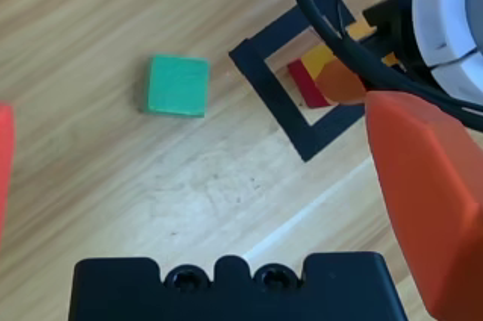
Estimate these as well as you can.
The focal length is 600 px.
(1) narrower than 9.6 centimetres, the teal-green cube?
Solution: Yes.
